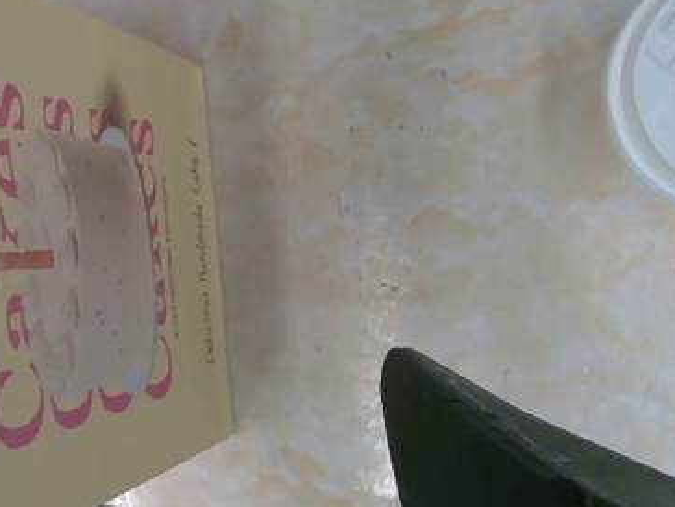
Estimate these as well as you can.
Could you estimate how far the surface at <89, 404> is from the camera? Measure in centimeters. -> 31.2
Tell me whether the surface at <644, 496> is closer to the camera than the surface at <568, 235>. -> Yes.
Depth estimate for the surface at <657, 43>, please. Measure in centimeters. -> 27.5
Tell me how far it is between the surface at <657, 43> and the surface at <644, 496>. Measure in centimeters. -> 21.7
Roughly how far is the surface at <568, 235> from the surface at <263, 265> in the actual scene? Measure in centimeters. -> 15.1
